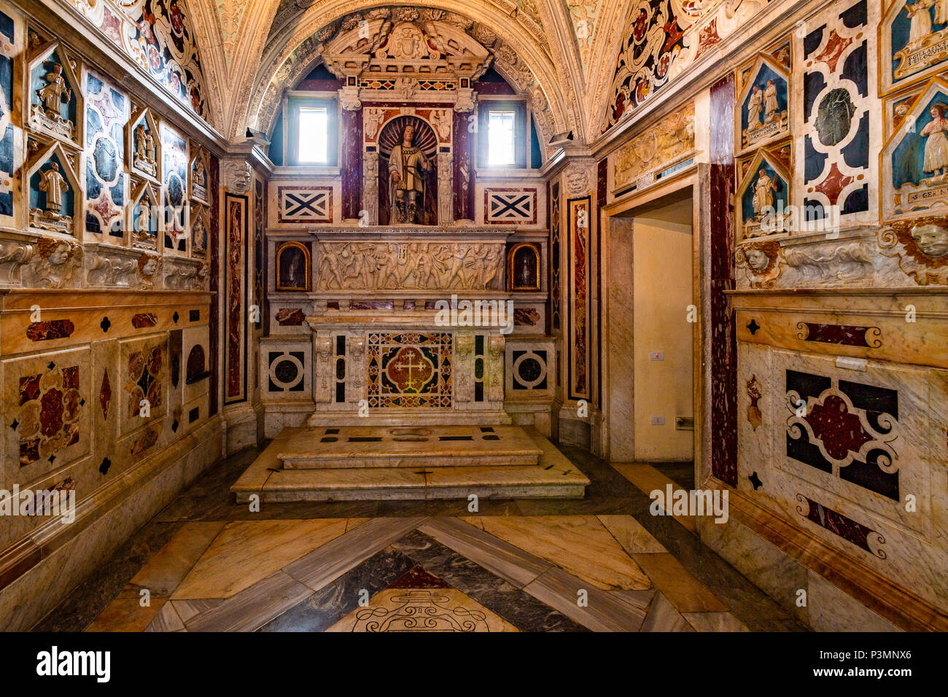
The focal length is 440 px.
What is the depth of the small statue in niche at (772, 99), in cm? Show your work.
Edges: (771, 79), (771, 121)
Real span ≈ 31.4 cm
Span in the image = 121 − 79 = 42 px
Distance from the camera = focal length × real span / span in the image = 440 × 31.4 / 42 = 329.0 cm
